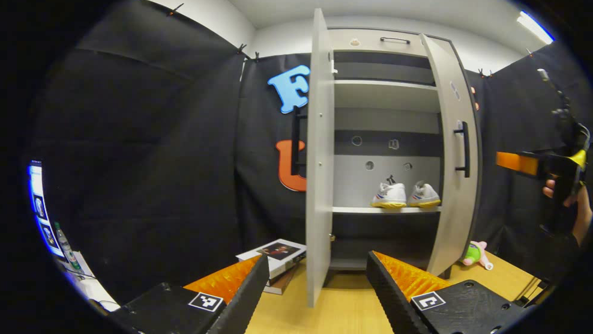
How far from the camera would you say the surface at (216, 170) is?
Around 89.3 centimeters.
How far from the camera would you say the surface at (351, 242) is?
Around 64.6 centimeters.
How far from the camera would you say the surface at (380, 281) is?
Around 9.9 centimeters.
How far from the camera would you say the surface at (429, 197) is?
Around 42.4 centimeters.
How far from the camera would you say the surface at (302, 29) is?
Around 112.6 centimeters.
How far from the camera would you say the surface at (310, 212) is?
Around 29.6 centimeters.
